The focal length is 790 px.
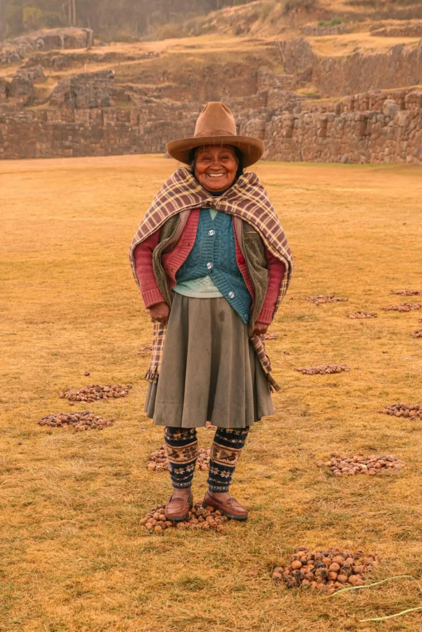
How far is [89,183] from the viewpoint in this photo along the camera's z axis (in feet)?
86.8

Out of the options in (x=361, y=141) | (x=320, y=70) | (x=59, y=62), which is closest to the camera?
(x=361, y=141)

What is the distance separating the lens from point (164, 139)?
47.9 m

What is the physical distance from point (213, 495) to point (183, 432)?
0.47 meters

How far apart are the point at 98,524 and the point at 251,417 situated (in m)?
1.07

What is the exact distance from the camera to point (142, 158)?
135 ft

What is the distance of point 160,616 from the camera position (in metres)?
3.57

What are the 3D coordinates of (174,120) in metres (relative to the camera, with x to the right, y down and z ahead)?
(-2.39, -12.84, 51.97)

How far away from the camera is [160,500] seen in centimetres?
486

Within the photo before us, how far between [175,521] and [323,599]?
1.11 m

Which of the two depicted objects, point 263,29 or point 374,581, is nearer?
point 374,581

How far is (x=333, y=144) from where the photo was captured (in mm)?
33281

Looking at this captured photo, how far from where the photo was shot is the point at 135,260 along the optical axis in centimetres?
453

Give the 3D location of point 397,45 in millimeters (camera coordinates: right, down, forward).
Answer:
(10283, -14897, 43750)

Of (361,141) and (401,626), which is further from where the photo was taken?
(361,141)

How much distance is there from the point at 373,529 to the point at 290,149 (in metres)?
33.6

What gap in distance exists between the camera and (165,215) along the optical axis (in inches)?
172

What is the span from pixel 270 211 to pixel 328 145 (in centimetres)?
3022

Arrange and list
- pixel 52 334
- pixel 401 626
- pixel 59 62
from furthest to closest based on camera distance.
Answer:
pixel 59 62 → pixel 52 334 → pixel 401 626

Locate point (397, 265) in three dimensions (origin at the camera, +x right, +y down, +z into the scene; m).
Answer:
(3.09, -0.83, 13.16)

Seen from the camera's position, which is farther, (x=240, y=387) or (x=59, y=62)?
(x=59, y=62)

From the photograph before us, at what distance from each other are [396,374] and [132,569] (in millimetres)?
4189

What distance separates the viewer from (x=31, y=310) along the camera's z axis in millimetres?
10688
